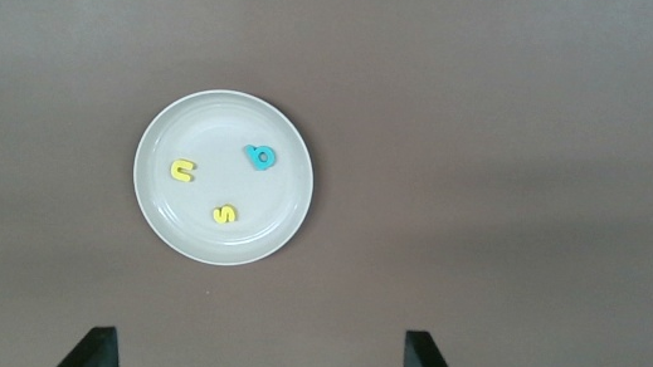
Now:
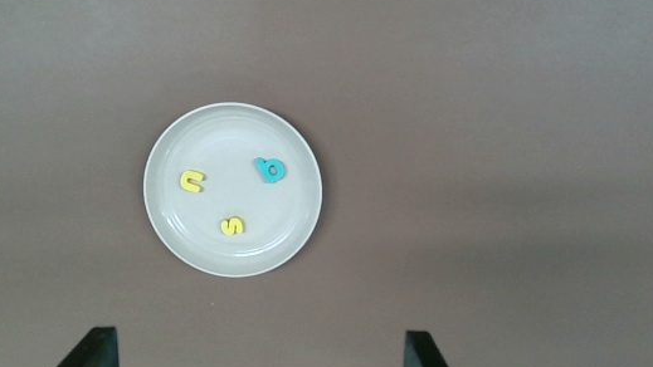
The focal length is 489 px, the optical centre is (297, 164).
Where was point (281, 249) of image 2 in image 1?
[274, 236]
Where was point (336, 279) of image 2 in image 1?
[330, 265]
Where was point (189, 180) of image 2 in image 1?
[179, 169]
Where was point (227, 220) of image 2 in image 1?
[219, 209]
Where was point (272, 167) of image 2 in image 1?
[262, 154]
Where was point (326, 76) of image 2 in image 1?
[314, 60]
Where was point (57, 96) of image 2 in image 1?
[44, 88]
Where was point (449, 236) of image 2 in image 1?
[443, 219]
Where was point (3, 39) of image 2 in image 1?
out of view
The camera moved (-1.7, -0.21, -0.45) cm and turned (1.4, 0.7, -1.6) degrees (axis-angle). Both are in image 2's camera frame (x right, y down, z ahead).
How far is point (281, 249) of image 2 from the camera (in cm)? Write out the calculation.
Match in image 1: (274, 236)
Lens distortion: small
Without the rotation = (274, 236) rotated by (-1.4, -0.7, 1.6) degrees = (266, 248)
Shift in x = 266 - 281 = -15 px
Pixels from centre = 266 - 297 = -31 px
Depth = (focal length * move right - pixels from centre * move ahead) / shift = (489 * (-1.7) - (-31) * (-0.45)) / (-15) = (-831.3 - 13.95) / (-15) = -845.25 / (-15) = 56.4 cm
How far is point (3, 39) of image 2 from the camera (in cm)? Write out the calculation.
Match in image 1: out of view, so can't triangulate
Depth ≈ 54.5 cm
